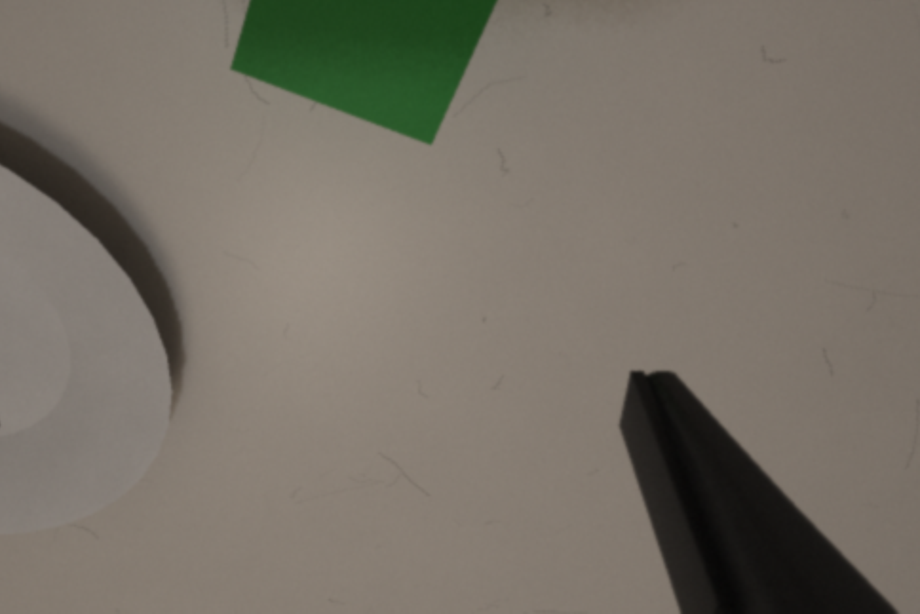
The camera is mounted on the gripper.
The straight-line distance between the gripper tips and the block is 115 mm.
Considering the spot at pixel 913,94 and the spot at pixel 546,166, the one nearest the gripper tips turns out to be the spot at pixel 546,166.
